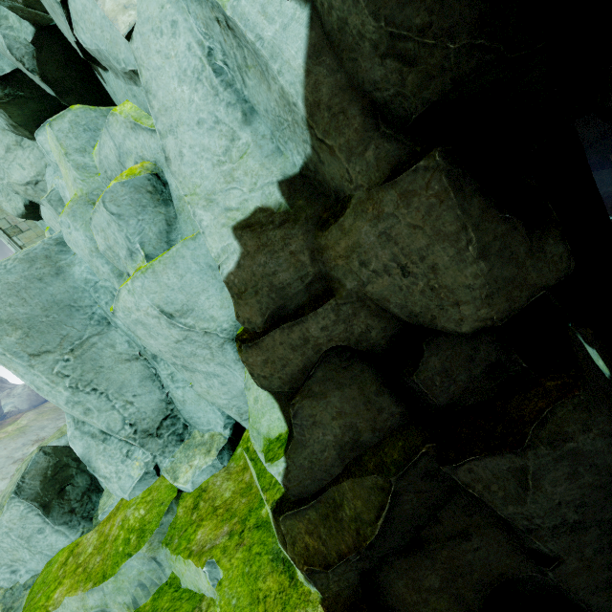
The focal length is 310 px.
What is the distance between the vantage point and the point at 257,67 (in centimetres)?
246

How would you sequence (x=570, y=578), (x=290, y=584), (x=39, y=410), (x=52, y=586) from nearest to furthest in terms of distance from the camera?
(x=570, y=578)
(x=290, y=584)
(x=52, y=586)
(x=39, y=410)

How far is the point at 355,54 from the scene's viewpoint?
2.06 m

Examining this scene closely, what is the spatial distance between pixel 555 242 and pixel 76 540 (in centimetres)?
909

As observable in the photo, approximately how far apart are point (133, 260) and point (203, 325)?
166cm

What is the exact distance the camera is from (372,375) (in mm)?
3064

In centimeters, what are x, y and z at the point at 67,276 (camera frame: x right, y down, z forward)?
(-446, -55, 572)

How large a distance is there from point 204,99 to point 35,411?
49.3 meters

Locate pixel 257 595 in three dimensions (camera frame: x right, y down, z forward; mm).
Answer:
(-572, 3429, 3627)

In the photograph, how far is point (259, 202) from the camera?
9.71 ft

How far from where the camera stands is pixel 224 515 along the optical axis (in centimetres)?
468

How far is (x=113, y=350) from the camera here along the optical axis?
5.86 meters

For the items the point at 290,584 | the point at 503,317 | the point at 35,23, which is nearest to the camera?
the point at 503,317

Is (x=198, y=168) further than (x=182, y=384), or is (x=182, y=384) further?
(x=182, y=384)

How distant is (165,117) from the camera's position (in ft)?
9.52

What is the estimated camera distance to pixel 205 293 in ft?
14.0

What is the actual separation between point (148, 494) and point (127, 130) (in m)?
6.22

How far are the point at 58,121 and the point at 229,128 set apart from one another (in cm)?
486

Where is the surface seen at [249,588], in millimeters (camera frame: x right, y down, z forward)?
(-689, 3421, 3705)

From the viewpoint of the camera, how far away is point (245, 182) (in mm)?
2947

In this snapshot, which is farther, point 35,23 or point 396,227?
point 35,23

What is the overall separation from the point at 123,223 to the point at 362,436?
168 inches

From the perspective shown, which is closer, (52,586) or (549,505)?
(549,505)
